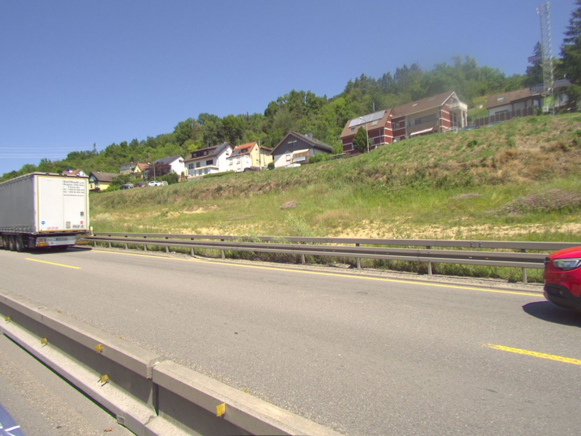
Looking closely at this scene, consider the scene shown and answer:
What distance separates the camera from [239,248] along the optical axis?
13.3 metres

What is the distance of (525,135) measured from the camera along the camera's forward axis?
29665 mm

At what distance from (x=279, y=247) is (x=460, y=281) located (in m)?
5.59

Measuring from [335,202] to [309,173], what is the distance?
1925 centimetres

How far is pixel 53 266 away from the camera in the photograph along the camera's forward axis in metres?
12.6

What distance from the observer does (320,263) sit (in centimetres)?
1163

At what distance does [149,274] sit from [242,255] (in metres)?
4.32

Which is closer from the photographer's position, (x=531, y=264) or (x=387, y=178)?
(x=531, y=264)

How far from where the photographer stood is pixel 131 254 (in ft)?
55.8

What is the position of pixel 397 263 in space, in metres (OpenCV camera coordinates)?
(3.06, 1.28, 10.62)

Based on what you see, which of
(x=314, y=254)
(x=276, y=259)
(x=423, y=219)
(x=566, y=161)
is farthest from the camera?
(x=566, y=161)

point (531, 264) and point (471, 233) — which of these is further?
point (471, 233)

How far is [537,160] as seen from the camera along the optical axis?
26.5 meters

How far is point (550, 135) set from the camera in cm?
2922

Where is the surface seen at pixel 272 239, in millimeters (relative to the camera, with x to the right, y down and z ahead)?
(-633, 710, 12451)

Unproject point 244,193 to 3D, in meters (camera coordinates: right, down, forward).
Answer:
(-7.34, -3.78, 57.85)

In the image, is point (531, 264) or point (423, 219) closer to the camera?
point (531, 264)

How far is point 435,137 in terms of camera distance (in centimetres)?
3608

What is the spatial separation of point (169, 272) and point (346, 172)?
1358 inches

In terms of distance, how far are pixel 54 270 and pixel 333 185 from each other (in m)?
30.6

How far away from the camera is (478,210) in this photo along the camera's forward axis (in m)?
19.6

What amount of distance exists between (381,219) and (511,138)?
15.6 m

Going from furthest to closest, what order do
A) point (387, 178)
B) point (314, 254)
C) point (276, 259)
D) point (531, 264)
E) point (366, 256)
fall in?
1. point (387, 178)
2. point (276, 259)
3. point (314, 254)
4. point (366, 256)
5. point (531, 264)
